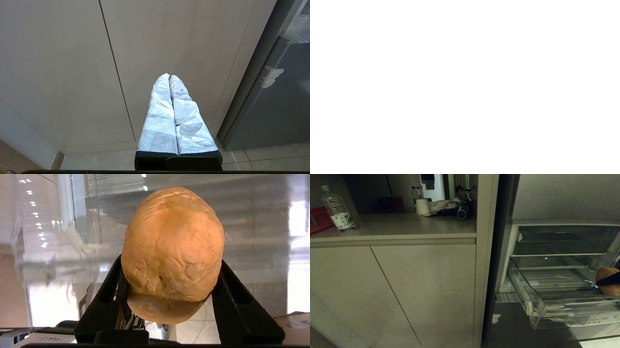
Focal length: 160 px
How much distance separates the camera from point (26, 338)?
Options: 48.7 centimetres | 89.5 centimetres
48.7 centimetres
